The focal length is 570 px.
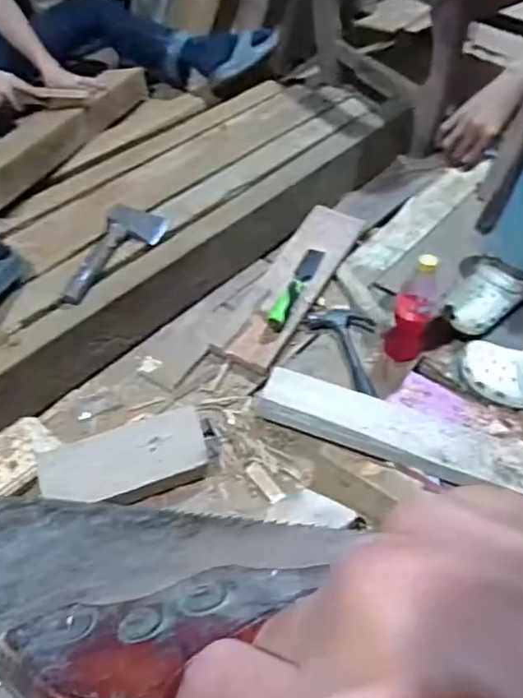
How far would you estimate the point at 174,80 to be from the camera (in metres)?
1.54

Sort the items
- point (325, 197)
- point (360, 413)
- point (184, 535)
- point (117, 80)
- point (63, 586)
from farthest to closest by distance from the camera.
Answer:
point (117, 80), point (325, 197), point (360, 413), point (184, 535), point (63, 586)

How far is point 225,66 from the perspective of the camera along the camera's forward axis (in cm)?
146.6

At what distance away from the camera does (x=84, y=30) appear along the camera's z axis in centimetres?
168.5

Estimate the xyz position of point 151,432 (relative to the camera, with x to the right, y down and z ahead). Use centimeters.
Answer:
(-16.7, 12.8, 85.7)

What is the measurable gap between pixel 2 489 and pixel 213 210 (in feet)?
2.13

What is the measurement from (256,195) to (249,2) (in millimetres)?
810

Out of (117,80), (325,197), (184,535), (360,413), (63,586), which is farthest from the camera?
(117,80)

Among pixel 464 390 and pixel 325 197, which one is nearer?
pixel 464 390

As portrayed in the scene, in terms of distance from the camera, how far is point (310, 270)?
1.15m

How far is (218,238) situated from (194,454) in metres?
0.46

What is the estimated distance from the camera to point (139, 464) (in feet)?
2.67

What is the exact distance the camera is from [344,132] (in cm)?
132.9

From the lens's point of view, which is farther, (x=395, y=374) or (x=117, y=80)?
(x=117, y=80)

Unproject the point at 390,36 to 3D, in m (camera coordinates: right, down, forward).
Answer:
(0.437, -1.064, 2.019)

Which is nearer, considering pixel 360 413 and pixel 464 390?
pixel 360 413

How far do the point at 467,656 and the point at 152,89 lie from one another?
5.601ft

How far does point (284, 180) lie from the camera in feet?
3.94

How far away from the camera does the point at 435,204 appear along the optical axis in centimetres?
133.2

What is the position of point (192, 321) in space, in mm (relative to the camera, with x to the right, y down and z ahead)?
(-132, -51, 1082)

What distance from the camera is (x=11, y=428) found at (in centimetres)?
89.6

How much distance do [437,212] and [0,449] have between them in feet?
3.39

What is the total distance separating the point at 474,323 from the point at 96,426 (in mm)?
705
